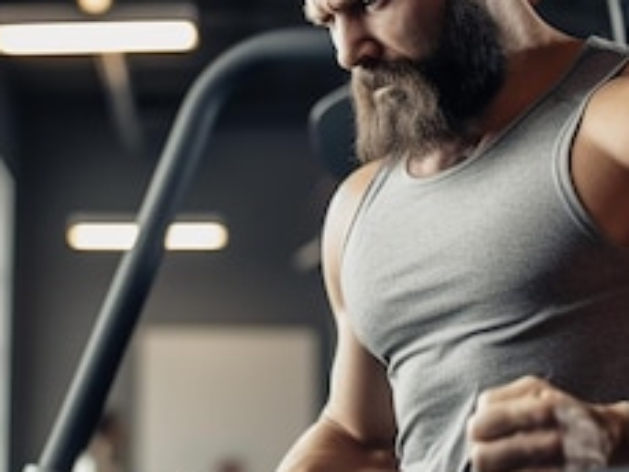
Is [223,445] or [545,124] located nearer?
[545,124]

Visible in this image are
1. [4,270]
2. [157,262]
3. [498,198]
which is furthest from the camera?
[4,270]

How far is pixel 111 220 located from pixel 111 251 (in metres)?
0.86

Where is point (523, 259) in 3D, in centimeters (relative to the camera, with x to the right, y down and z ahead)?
(17, 2, 130)

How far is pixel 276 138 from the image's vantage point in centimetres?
1019

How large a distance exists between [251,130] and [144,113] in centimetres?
67

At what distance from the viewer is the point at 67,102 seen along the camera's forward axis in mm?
10066

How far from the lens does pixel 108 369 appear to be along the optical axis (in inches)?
65.1

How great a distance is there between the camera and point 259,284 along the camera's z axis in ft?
32.4

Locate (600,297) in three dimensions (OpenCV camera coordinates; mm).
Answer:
(227, 49, 1281)

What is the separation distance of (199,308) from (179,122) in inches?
316

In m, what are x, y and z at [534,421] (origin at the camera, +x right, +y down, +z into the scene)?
(0.12, 0.10, 0.84)

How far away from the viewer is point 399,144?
1.46m

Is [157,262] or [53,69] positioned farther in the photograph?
[53,69]

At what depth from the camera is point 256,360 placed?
31.9 feet

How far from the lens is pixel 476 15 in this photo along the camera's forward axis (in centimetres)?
143

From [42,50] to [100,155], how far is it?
5.05 m

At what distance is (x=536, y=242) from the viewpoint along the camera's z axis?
1294 mm

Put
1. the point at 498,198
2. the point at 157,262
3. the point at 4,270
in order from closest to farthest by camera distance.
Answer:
the point at 498,198 → the point at 157,262 → the point at 4,270

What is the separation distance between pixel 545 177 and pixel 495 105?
5.5 inches

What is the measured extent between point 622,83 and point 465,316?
230 millimetres

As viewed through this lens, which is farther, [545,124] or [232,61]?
[232,61]

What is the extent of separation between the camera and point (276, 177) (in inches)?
398
